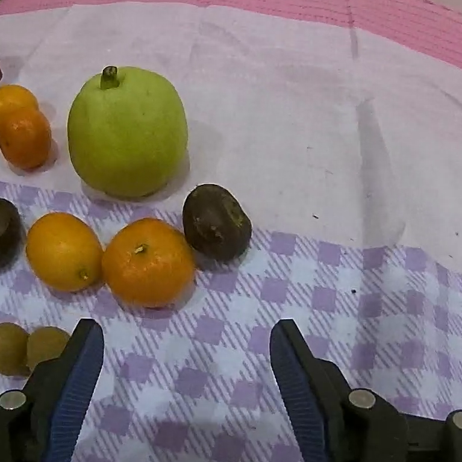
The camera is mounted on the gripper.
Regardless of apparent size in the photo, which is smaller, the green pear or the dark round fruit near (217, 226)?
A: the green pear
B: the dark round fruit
B
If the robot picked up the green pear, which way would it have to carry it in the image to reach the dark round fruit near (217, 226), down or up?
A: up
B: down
B
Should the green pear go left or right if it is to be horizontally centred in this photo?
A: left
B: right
B
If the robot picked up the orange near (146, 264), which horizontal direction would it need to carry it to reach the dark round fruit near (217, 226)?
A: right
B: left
A
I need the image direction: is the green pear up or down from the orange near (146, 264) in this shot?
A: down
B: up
B
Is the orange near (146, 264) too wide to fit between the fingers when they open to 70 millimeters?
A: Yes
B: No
B
